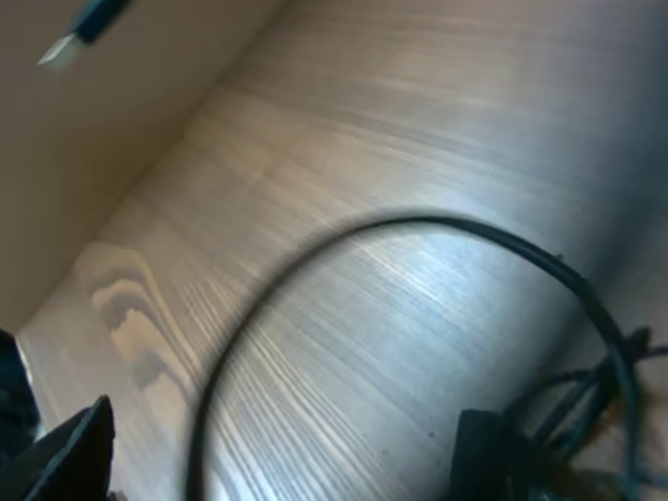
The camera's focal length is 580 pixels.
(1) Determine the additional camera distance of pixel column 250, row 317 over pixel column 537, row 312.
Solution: 0.162 m
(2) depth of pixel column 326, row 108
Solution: 0.704 m
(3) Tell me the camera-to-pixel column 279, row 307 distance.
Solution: 0.594 m
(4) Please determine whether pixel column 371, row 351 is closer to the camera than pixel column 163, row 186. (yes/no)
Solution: yes
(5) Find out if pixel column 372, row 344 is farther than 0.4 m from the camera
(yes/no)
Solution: yes
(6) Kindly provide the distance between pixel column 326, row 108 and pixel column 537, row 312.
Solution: 0.376 m
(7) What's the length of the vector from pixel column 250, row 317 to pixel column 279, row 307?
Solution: 0.037 m
